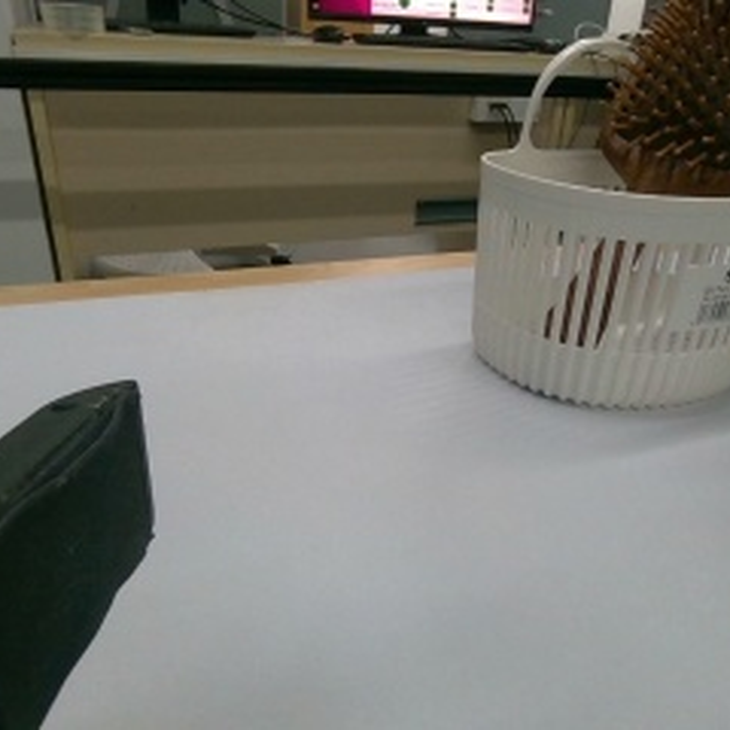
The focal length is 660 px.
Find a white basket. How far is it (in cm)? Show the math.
Pixel: (625, 281)
Opposite edges: (608, 405), (645, 195)
Apparent size = sqrt((645 - 608)^2 + (405 - 195)^2) = 213 px
Physical size: about 9.6 cm
Depth = focal length * physical size / apparent size = 660 * 9.6 / 213 = 29.7 cm
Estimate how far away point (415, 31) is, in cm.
177.1
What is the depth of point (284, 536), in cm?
22.1
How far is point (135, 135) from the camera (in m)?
1.289
